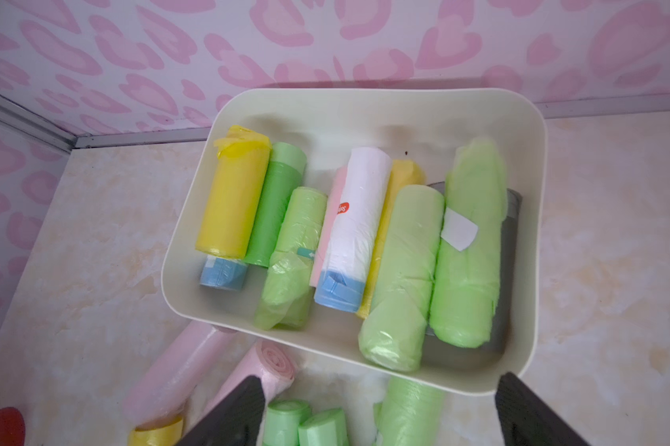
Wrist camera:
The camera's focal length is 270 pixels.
In this photo, the way the yellow roll @ (244,149) must go, left or right, to reach the pale green roll @ (392,333) is right.
In image coordinates, the gripper lies on the following side of the pink roll @ (154,401): right.
Looking at the image, the yellow roll @ (244,149) is positioned relative to the pale green roll @ (392,333) in this vertical direction: up.
Looking at the image, the pink roll @ (154,401) is positioned relative to the yellow roll @ (244,149) in this vertical direction: down.
